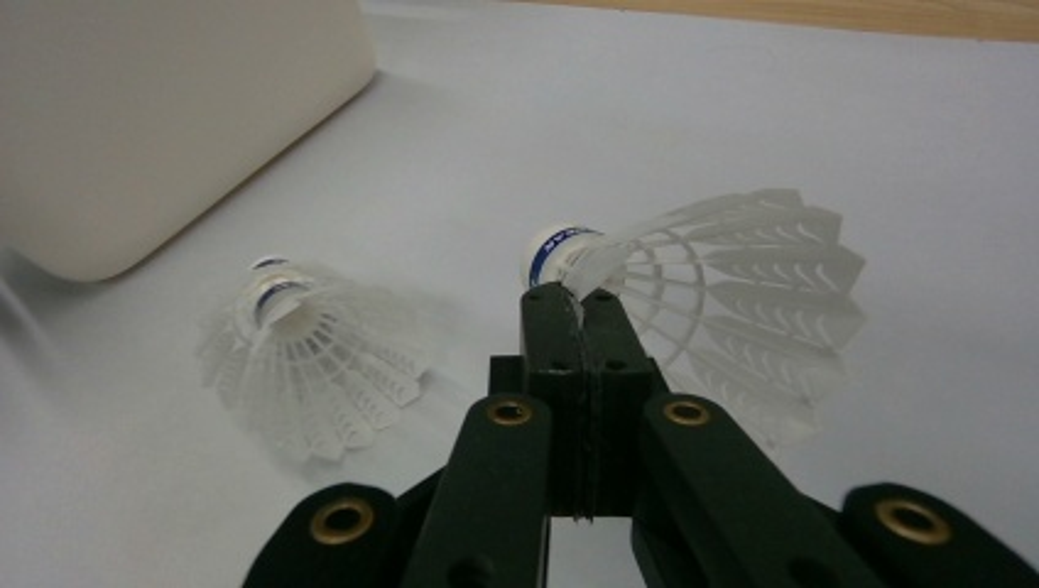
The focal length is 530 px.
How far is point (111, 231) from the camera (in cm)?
27.6
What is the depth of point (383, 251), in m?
0.26
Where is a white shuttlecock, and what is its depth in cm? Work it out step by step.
Position in the image: (312, 349)
Endpoints: (252, 427), (374, 286)
Apparent size = √((374 − 252)² + (427 − 286)²) = 186 px
True size ≈ 7.6 cm
Distance from the camera = focal length × true size ÷ apparent size = 530 × 7.6 ÷ 186 = 21.7 cm
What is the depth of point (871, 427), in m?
0.16
